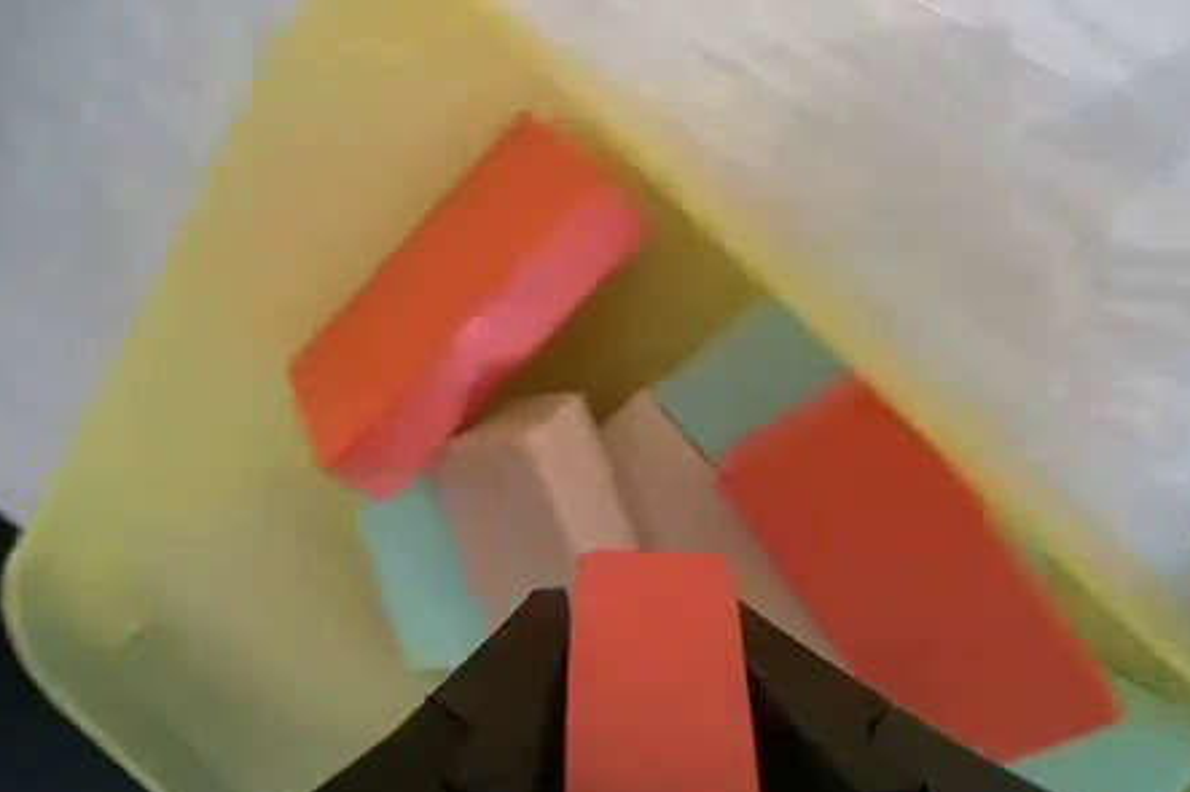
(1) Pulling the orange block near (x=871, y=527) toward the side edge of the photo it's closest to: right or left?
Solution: right
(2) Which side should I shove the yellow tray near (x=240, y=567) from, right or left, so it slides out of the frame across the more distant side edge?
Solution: left
